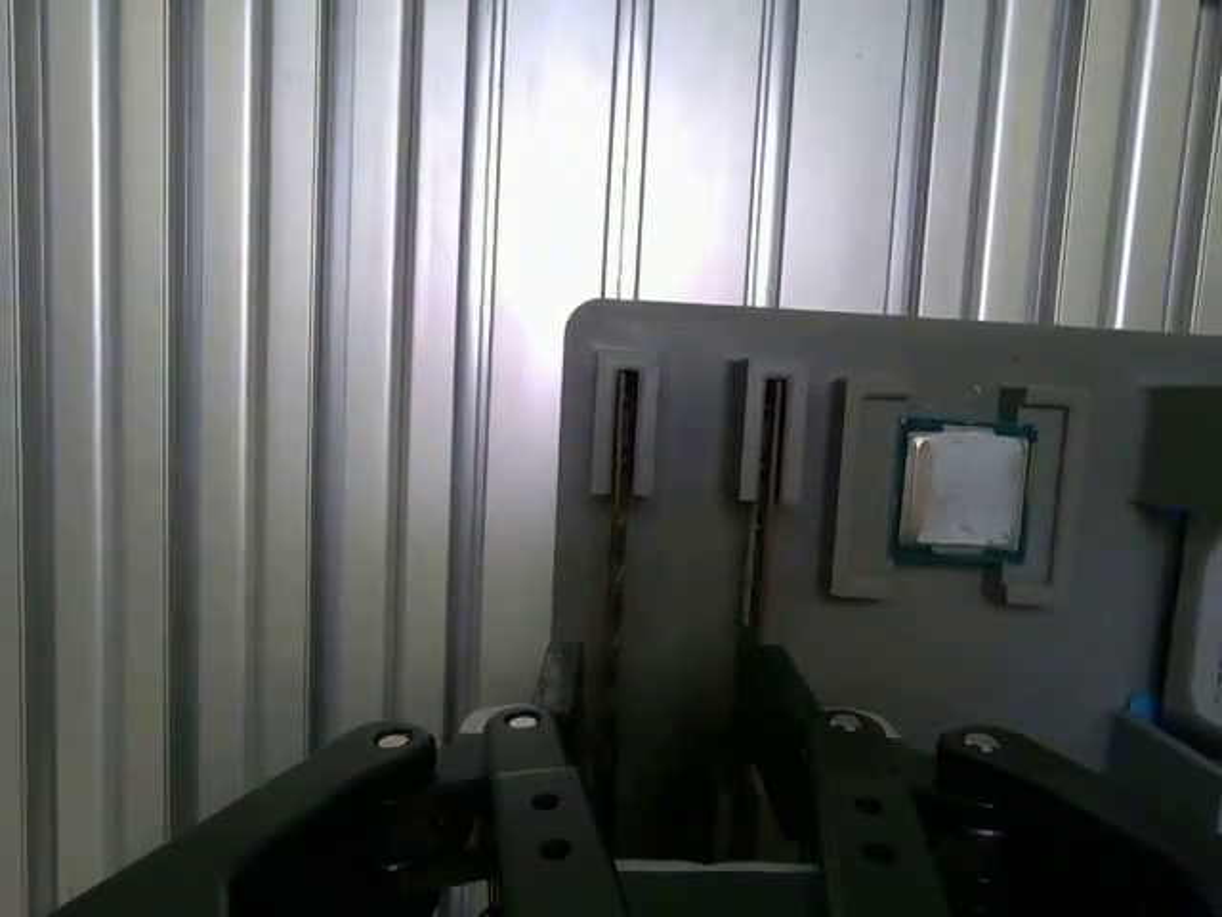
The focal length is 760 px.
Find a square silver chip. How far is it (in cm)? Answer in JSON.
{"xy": [965, 472], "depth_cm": 19.2}
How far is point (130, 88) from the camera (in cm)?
19.8
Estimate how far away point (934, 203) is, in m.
0.205
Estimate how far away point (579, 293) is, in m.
0.204
